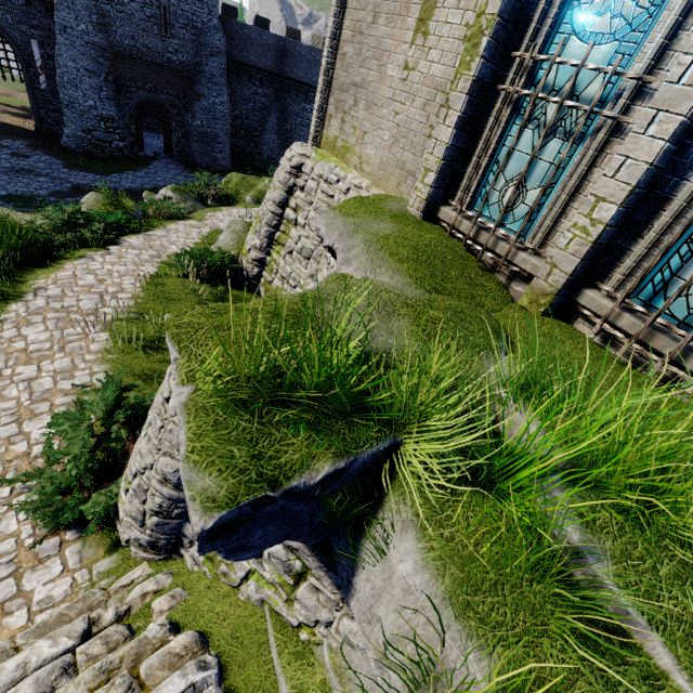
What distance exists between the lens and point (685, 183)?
4.12 metres

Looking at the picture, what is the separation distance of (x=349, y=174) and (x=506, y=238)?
4569 mm

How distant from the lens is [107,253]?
11.3m

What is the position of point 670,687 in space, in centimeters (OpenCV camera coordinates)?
(187, 196, 199)

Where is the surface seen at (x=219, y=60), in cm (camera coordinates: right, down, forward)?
(-1010, -2273, 2750)

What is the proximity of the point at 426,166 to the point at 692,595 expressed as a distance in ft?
21.7

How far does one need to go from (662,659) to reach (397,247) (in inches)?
200

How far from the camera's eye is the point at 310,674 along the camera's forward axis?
11.3 ft

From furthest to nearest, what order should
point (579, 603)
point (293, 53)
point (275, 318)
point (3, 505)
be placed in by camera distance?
point (293, 53)
point (3, 505)
point (275, 318)
point (579, 603)

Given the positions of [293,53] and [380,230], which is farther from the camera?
[293,53]

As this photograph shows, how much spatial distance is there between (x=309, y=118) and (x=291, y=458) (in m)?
37.4

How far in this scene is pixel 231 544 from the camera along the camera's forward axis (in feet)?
6.92

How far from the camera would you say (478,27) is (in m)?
5.30

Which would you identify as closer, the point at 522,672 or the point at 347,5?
the point at 522,672

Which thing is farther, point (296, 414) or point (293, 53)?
point (293, 53)

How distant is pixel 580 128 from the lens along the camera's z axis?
4645 mm

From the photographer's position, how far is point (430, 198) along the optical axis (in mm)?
6672

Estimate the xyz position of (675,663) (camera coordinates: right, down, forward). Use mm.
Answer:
(1904, 1835, 2008)

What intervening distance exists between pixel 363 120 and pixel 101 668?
405 inches

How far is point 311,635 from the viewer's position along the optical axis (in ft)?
12.0

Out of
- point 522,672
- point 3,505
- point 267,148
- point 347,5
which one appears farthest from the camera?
point 267,148

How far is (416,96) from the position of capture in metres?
6.92

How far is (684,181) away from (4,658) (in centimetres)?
960
